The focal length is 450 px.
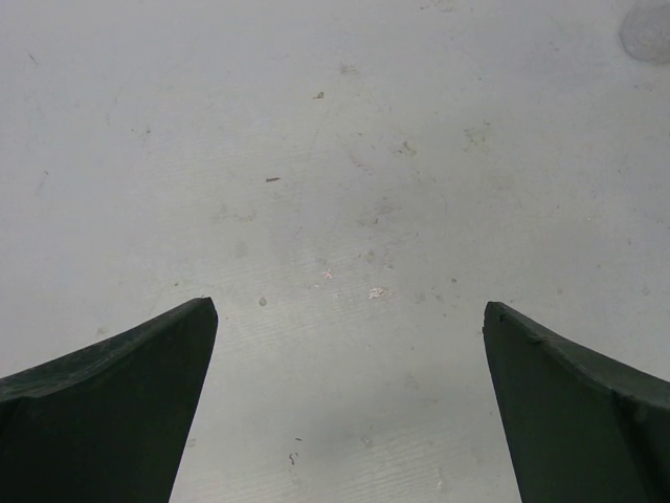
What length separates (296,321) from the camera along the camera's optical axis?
39.0 centimetres

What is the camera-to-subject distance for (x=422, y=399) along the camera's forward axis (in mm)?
373

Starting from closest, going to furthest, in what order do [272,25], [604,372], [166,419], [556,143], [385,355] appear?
[604,372] < [166,419] < [385,355] < [556,143] < [272,25]

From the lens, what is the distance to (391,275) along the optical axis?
39.5cm

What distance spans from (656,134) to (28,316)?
592 millimetres

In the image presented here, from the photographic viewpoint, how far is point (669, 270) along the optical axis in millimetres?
387

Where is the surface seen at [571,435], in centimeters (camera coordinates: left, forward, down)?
(-4.6, 8.4, 3.6)

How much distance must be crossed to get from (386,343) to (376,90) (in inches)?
9.26

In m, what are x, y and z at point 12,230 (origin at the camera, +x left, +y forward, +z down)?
(0.282, 0.412, -0.019)

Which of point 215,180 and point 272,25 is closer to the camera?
point 215,180

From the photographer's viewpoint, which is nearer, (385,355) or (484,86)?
(385,355)

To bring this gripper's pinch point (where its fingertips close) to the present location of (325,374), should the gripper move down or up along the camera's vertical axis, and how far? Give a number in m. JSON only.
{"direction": "down", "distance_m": 0.084}

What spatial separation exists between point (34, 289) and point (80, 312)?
45 millimetres

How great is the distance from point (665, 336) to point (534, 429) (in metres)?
0.368

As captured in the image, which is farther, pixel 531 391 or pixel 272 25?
pixel 272 25

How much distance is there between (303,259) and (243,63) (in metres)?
0.199

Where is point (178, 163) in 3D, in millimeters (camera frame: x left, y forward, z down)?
(141, 420, -79)

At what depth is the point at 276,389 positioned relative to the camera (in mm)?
379

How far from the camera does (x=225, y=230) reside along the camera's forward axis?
0.407 meters

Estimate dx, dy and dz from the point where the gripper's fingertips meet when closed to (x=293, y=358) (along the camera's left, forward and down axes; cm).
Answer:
(3.9, 23.4, 7.2)

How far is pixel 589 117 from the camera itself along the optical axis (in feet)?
1.372

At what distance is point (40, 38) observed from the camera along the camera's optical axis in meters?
0.449

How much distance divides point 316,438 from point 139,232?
0.234m

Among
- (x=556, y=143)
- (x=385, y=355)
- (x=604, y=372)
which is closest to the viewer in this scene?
(x=604, y=372)

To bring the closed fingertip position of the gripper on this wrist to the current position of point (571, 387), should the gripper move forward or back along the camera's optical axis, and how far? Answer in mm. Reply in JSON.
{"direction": "back", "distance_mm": 65}

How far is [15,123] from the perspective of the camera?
16.99 inches

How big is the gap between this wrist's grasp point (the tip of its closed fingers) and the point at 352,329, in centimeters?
24.3
